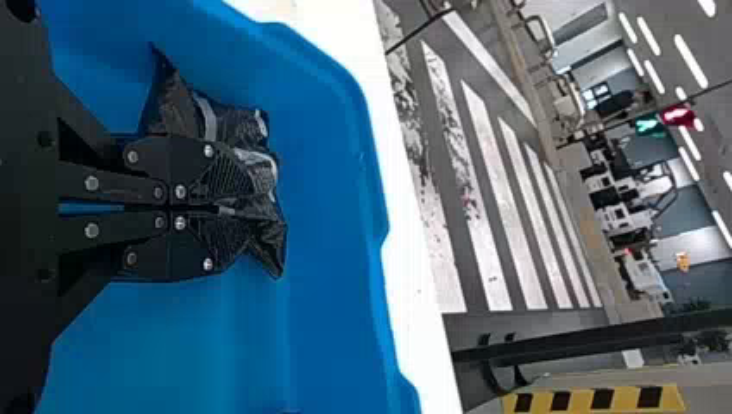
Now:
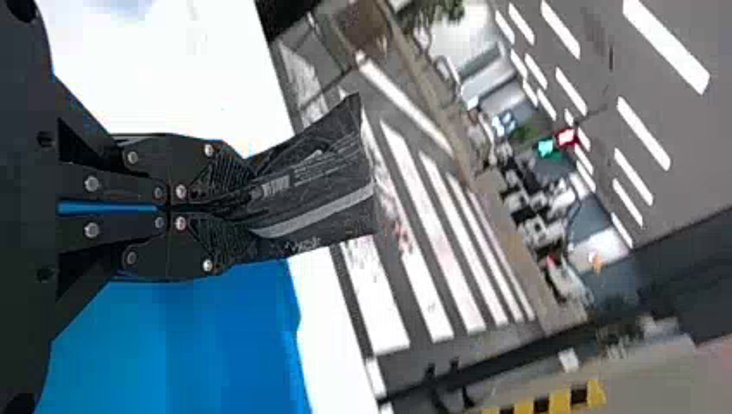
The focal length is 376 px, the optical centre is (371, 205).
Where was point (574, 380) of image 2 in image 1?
[644, 377]
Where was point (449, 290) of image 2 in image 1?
[513, 264]
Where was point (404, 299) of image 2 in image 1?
[466, 265]
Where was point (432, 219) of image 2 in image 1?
[504, 188]
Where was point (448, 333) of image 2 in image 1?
[506, 306]
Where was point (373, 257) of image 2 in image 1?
[439, 217]
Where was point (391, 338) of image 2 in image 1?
[448, 300]
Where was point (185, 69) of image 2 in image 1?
out of view
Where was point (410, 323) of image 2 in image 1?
[468, 288]
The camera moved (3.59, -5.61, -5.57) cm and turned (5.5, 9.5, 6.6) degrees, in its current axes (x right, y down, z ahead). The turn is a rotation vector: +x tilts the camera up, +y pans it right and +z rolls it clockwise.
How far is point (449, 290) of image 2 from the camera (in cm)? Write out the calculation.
In image 1: (513, 264)
Lens distortion: small
Corrected for the turn = (513, 264) rotated by (-5.5, -9.5, -6.6) degrees = (455, 285)
Shift in x = 455 - 449 = 6 px, too small to triangulate
Estimated depth ≈ 310.3 cm
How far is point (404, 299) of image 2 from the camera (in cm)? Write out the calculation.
In image 1: (466, 265)
Lens distortion: small
Corrected for the turn = (466, 265) rotated by (-5.5, -9.5, -6.6) degrees = (411, 293)
Shift in x = 411 - 404 = 7 px, too small to triangulate
Estimated depth ≈ 237.2 cm
